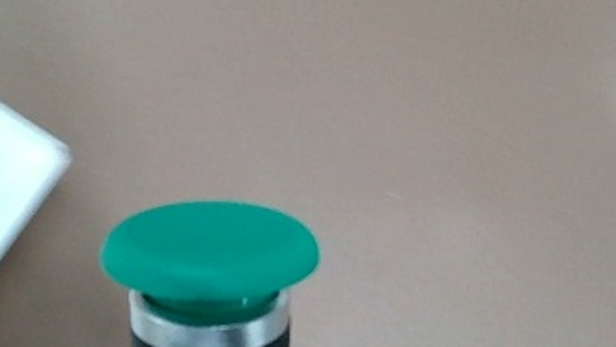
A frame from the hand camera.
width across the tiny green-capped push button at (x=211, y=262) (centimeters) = 4
